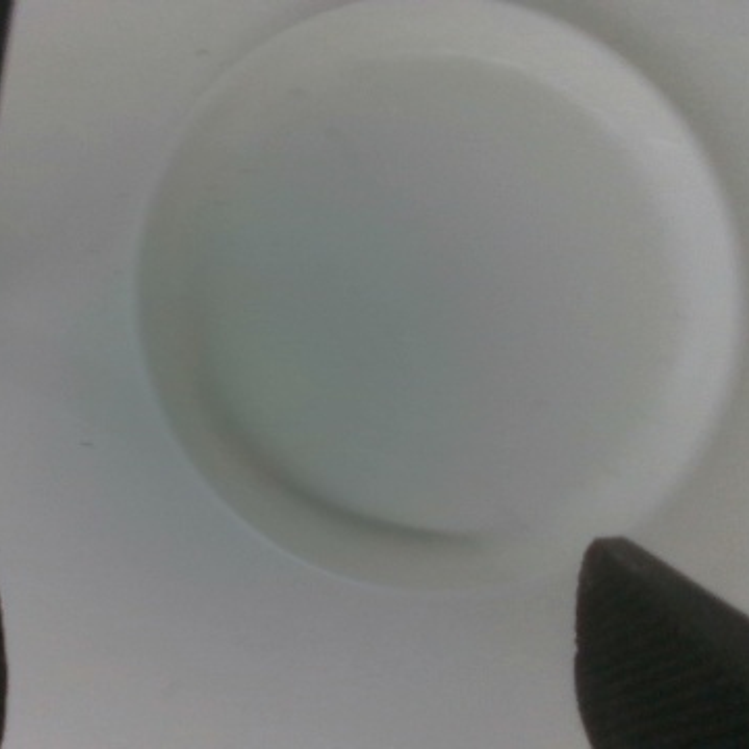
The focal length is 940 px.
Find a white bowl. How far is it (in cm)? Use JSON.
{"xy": [435, 292], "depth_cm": 30.2}
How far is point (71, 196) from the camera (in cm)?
31.2
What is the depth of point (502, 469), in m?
0.297
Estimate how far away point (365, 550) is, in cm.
29.4
